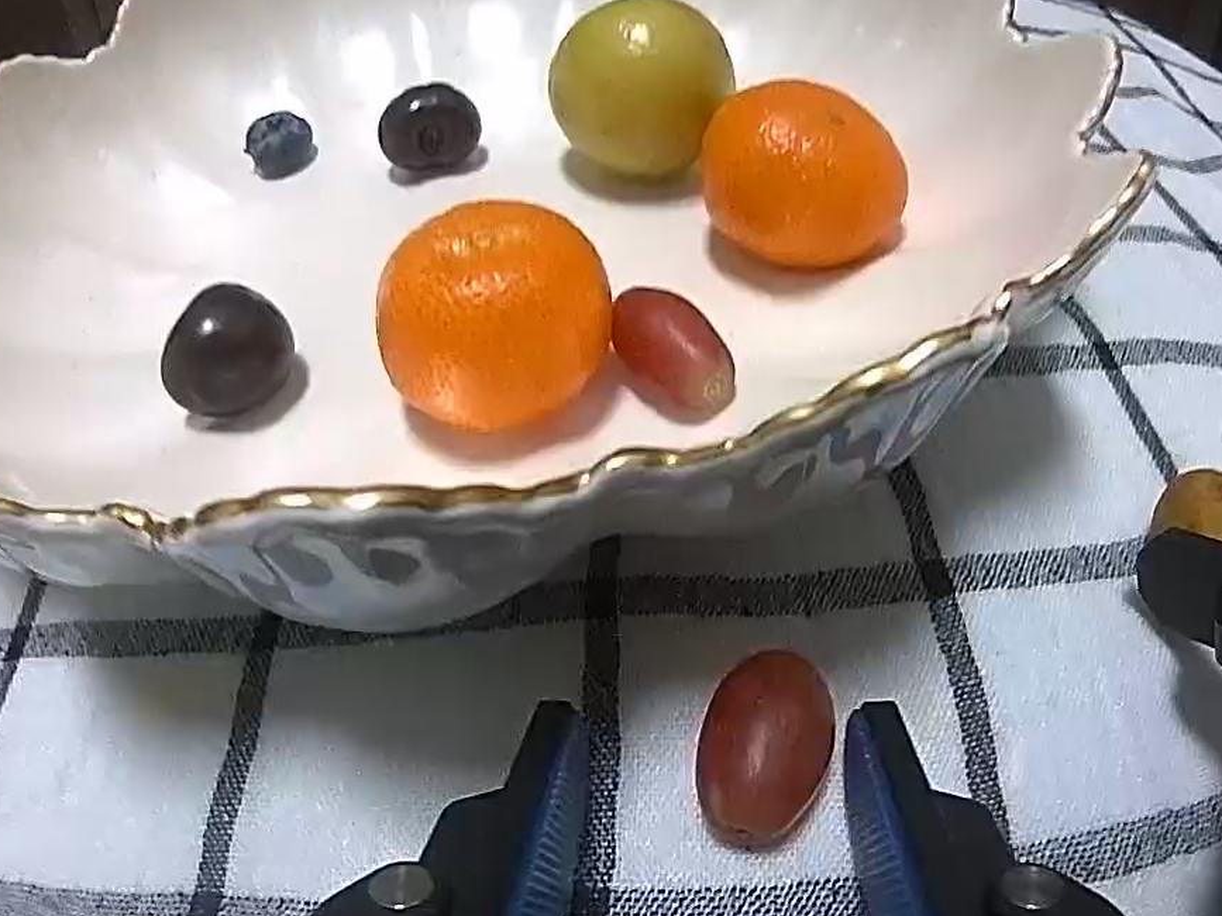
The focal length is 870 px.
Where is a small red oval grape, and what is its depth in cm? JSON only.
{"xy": [766, 746], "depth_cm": 11.7}
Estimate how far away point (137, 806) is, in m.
0.12
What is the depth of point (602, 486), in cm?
8.7
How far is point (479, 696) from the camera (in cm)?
13.6
